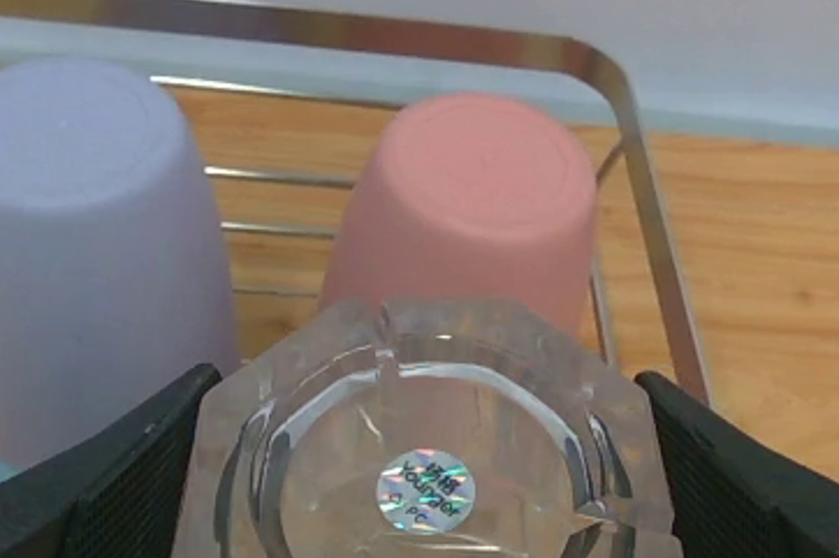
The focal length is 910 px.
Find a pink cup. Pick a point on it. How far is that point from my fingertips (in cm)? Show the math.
Where the fingertips would meet: at (425, 406), depth ≈ 14.9 cm
Pink cup: at (476, 193), depth ≈ 20.1 cm
Ahead = object depth - fingertip depth = 20.1 - 14.9 = 5.2 cm
Right of the fingertips ≈ 1.1 cm
Down from the fingertips ≈ -4.0 cm
Distance = sqrt(ahead^2 + right^2 + down^2) = sqrt(5.2^2 + 1.1^2 + (-4.0)^2) = 6.7 cm
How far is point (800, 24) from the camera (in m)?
0.428
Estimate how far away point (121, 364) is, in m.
0.211
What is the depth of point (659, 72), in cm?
45.0
